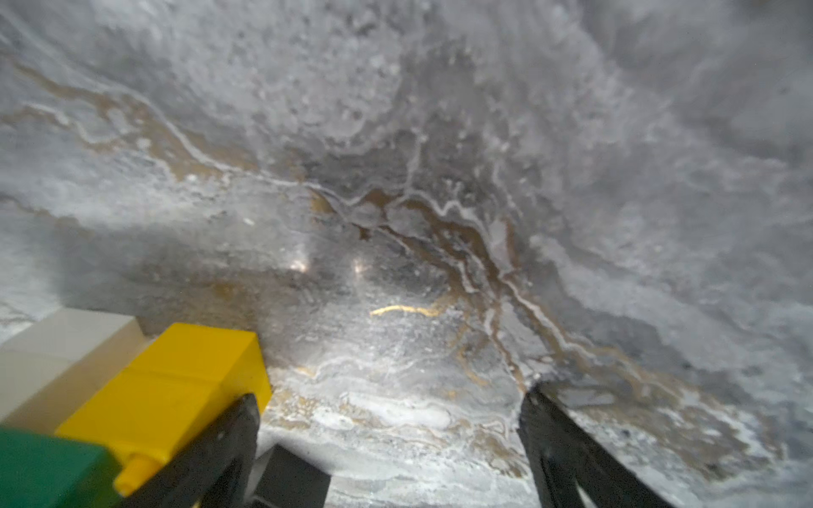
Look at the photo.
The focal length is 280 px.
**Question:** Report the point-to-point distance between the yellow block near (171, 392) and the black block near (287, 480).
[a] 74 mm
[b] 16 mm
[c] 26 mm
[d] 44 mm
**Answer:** [a]

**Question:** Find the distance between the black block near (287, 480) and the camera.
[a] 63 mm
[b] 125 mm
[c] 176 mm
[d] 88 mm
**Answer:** [b]

